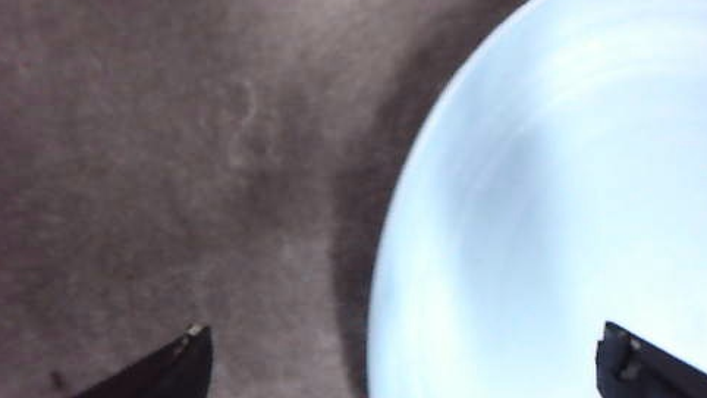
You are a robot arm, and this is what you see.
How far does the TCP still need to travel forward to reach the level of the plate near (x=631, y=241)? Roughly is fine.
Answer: 0.06 m.
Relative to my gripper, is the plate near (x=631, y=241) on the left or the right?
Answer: Right.
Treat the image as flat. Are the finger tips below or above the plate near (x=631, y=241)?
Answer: Below.
